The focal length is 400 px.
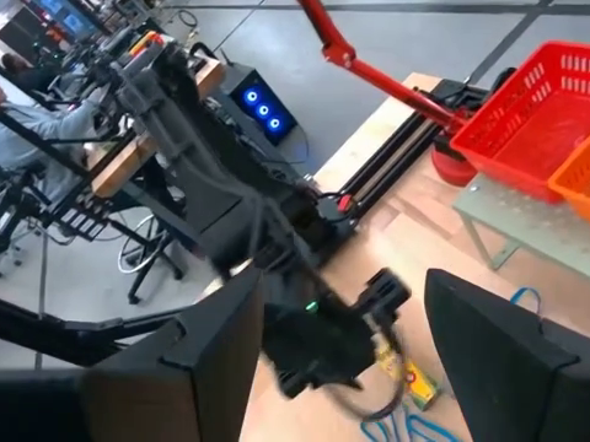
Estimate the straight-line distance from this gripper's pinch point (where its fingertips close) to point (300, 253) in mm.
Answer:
283

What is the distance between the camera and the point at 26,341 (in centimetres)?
54.2

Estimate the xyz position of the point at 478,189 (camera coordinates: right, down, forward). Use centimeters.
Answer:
(19.8, -3.4, 41.8)

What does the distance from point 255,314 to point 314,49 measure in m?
3.528

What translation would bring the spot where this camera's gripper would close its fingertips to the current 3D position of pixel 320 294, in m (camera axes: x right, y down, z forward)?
(0.009, 0.051, 0.268)

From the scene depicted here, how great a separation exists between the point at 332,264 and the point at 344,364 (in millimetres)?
324

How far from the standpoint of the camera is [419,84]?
0.845 m

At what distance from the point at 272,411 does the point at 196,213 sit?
14.41 inches

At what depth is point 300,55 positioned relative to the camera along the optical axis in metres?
3.392

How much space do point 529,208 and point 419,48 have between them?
2363 millimetres

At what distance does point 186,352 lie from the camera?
63 mm

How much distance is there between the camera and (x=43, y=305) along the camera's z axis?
3452 mm

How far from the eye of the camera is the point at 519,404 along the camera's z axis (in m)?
0.065

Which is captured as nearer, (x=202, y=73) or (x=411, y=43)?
(x=202, y=73)

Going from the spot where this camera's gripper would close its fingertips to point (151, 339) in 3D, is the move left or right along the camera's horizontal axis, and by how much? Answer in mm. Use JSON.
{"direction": "left", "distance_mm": 39}

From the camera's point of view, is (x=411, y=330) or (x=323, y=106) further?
(x=323, y=106)

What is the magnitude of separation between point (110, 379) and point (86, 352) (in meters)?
0.650

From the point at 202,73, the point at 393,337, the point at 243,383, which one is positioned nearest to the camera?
the point at 243,383

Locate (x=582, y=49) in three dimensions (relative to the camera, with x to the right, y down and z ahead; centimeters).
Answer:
(27.7, -16.5, 36.7)

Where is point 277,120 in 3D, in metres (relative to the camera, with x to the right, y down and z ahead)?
(-0.115, -0.669, 2.662)

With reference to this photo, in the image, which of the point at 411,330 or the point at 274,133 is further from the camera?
the point at 274,133

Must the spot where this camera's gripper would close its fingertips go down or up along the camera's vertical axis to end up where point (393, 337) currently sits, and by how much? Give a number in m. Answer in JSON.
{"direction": "down", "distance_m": 0.120}

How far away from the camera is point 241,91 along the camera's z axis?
250.3 cm

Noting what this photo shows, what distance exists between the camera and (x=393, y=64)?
2.485 meters

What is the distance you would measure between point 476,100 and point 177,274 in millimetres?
2189

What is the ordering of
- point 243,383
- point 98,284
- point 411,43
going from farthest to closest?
point 98,284 > point 411,43 > point 243,383

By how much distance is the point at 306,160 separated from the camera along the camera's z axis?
2.477m
